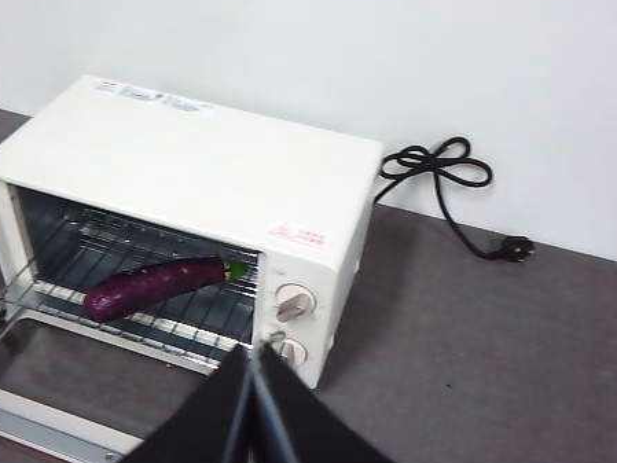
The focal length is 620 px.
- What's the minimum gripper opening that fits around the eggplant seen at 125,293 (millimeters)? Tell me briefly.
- The eggplant seen at 125,293 measures 36 mm across.
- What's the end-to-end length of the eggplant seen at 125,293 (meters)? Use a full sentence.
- Physically, the eggplant seen at 125,293 is about 0.148 m in length.
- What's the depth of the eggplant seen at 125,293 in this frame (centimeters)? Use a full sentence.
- In this image, the depth of the eggplant seen at 125,293 is roughly 59.4 cm.
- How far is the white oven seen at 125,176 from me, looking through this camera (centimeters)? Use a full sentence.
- Seen from the camera, the white oven seen at 125,176 lies at a depth of 59.2 cm.
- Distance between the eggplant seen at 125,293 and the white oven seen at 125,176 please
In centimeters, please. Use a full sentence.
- Taking depth into account, the eggplant seen at 125,293 and the white oven seen at 125,176 are 11.2 cm apart.
